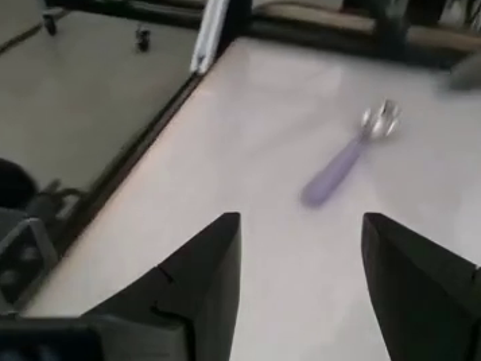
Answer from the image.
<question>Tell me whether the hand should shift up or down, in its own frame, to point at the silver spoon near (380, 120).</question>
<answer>down</answer>
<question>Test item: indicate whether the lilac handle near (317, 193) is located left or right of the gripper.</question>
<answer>right</answer>
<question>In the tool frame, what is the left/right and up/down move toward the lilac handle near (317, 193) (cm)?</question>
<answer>3.4 centimetres right / 9.8 centimetres down</answer>
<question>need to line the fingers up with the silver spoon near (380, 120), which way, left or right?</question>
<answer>right</answer>
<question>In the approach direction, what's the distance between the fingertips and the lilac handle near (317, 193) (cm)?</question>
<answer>23.5 centimetres</answer>
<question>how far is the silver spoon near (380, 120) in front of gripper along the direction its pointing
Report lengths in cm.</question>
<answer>35.3 centimetres</answer>
